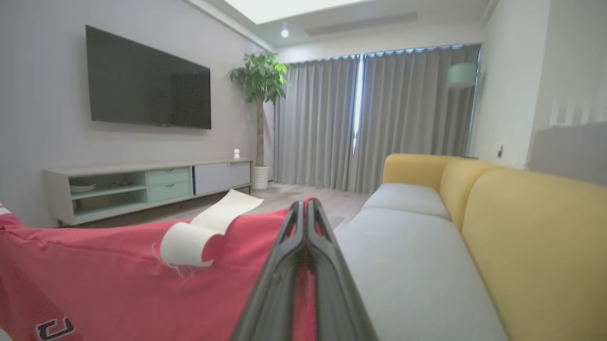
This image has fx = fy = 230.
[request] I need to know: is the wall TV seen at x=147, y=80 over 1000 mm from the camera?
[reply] yes
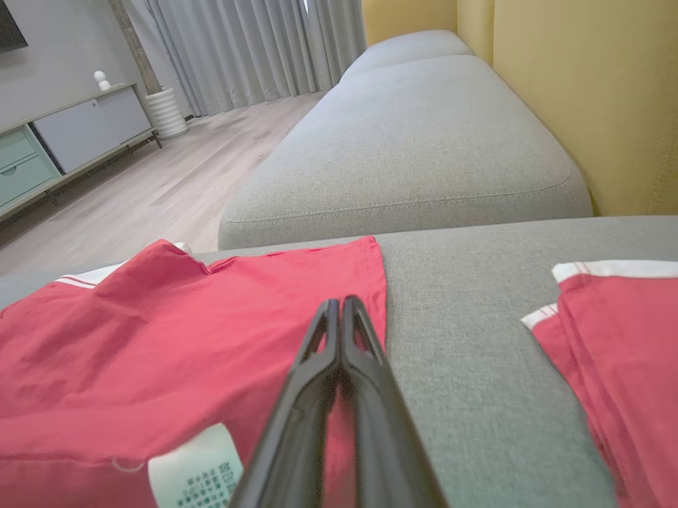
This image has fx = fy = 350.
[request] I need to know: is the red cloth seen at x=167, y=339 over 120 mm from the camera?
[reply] yes
